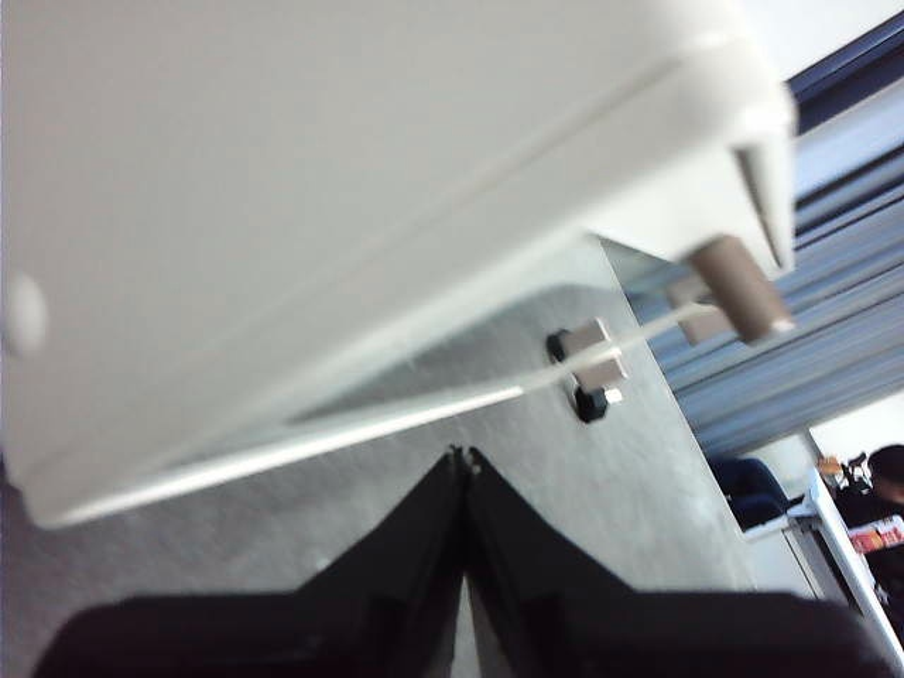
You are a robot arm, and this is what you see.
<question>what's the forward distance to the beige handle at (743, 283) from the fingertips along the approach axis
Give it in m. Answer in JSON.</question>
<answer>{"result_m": 0.056}</answer>
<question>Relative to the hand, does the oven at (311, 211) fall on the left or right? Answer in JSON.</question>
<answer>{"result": "left"}</answer>
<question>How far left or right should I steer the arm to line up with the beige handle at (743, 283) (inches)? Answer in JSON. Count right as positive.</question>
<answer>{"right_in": 2.8}</answer>
